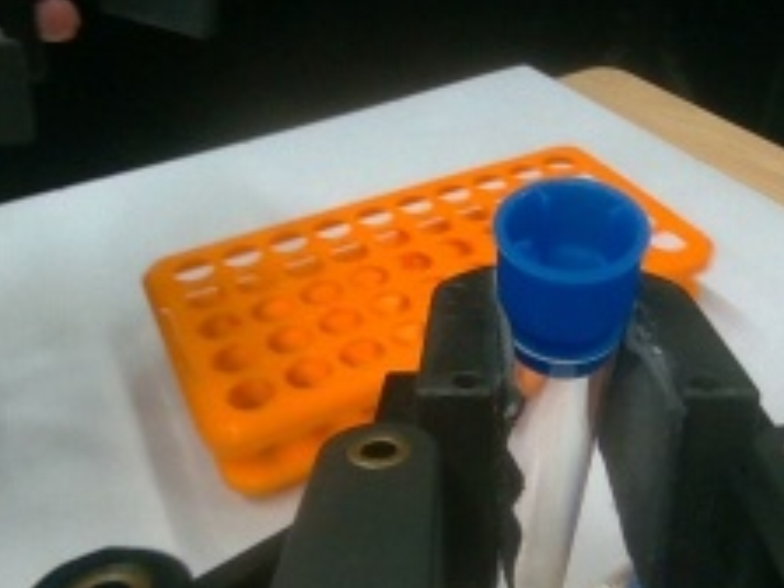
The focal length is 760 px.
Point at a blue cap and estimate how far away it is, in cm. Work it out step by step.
Location: (568, 222)
Endpoints: (572, 180), (572, 372)
Size in pixels = 372 - 180 = 192 px
Physical size ≈ 1.9 cm
Depth = focal length · physical size / size in pixels = 760 · 1.9 / 192 = 7.5 cm
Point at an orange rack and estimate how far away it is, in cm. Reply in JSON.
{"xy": [292, 302], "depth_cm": 32.6}
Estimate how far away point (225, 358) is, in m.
0.30
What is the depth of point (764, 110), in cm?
158.6
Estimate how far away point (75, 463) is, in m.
0.32
